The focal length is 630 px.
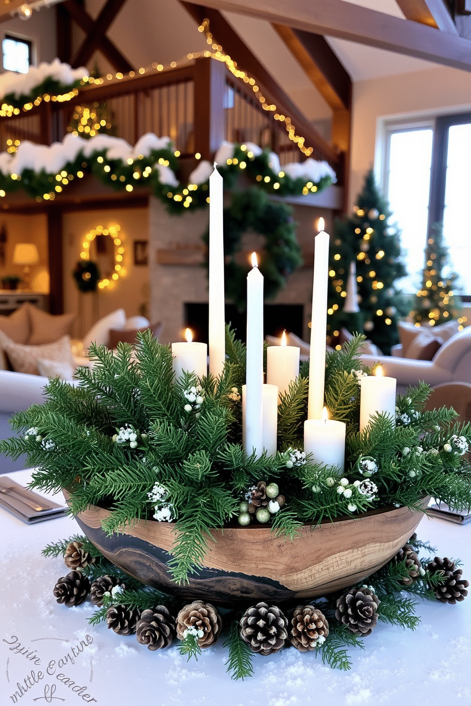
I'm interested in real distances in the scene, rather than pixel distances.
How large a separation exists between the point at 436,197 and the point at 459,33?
12.5 feet

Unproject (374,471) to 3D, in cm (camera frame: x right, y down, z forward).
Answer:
(14, 12, 62)

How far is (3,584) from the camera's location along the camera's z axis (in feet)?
2.44

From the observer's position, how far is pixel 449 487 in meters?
0.64

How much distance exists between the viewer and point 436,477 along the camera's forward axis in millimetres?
629

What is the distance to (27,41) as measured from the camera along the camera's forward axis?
403 inches

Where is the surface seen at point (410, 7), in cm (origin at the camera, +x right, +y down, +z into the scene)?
(103, -202, 368)

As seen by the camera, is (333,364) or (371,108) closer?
(333,364)

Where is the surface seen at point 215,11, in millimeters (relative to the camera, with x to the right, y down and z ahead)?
(-257, -4467, 8188)

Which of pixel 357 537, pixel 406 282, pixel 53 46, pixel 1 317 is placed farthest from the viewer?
pixel 53 46

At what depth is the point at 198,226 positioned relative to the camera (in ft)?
23.5

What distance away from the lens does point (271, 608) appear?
0.61 metres

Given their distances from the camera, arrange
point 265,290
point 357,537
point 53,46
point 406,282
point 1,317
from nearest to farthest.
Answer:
point 357,537, point 1,317, point 265,290, point 406,282, point 53,46

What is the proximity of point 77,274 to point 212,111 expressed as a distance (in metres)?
3.94

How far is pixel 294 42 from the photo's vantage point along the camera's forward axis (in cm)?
751

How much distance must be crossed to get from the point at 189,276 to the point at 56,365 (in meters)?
4.03

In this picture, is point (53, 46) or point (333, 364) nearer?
point (333, 364)

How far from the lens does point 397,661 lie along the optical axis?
1.99 feet

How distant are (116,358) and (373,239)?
22.6ft

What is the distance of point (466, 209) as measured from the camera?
737 centimetres

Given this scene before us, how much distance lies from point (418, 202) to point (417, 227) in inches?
12.3

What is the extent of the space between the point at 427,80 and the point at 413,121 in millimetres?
501

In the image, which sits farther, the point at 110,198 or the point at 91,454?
the point at 110,198
